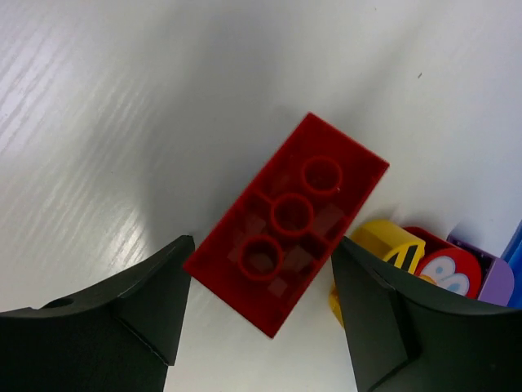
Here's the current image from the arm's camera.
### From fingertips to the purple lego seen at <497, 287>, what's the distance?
0.12 m

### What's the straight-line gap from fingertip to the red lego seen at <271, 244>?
0.05 m

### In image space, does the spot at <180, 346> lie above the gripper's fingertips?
no

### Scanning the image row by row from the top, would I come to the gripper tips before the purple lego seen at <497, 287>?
yes

